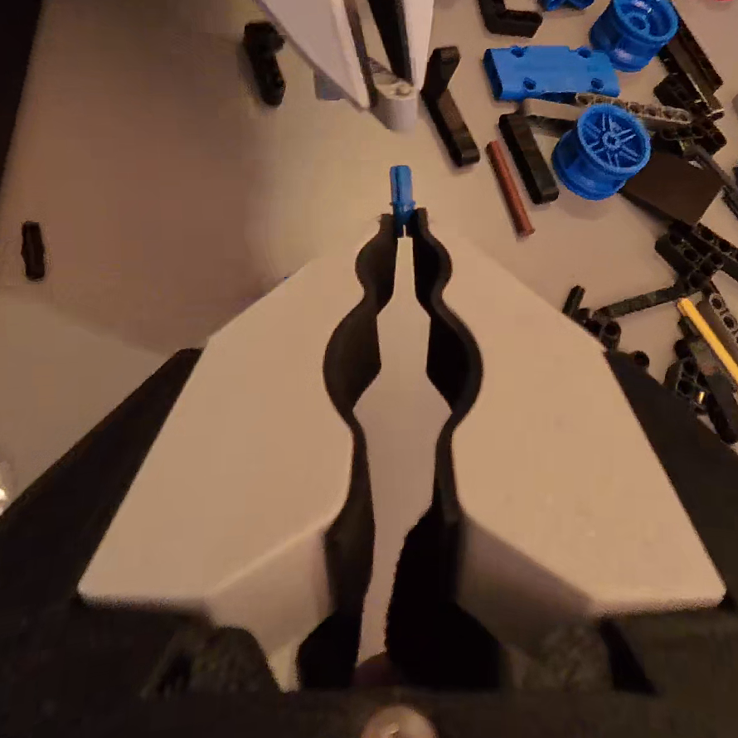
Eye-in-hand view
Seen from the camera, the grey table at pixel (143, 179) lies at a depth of 208 millimetres.
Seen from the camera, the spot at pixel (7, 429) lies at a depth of 181 millimetres.
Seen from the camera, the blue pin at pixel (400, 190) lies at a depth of 140 millimetres.
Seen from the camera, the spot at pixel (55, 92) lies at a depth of 209 millimetres.
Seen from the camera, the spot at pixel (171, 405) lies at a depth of 87 millimetres.
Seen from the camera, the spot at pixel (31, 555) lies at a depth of 72 millimetres.
